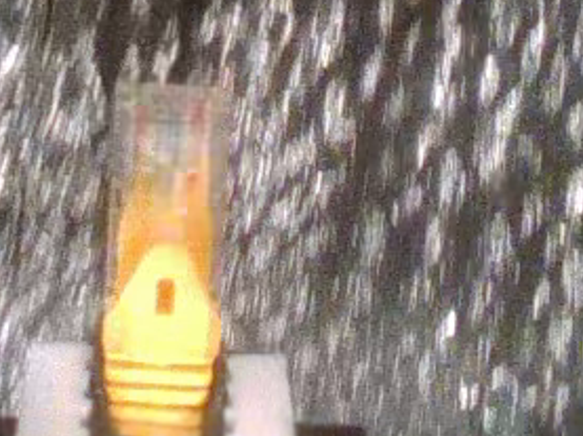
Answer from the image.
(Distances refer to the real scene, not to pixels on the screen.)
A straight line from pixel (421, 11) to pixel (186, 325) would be 0.115 m long.
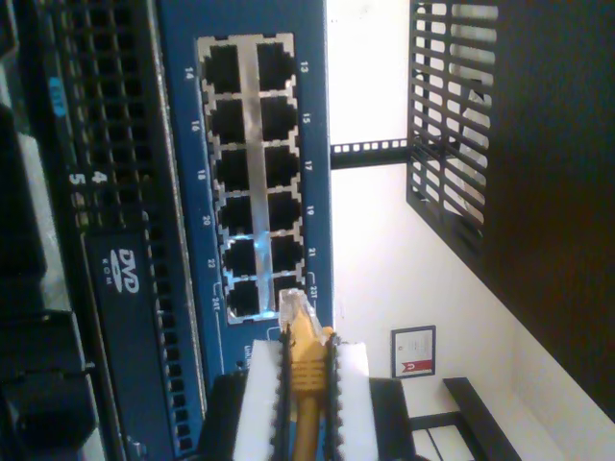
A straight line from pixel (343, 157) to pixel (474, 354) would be 2.996 m long.
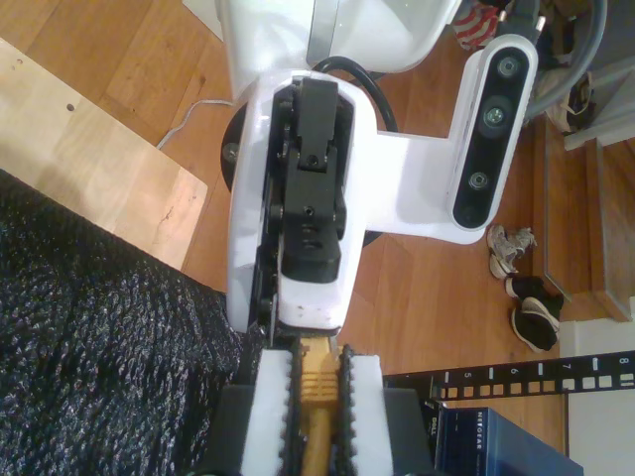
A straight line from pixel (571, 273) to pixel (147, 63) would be 2.303 m long.
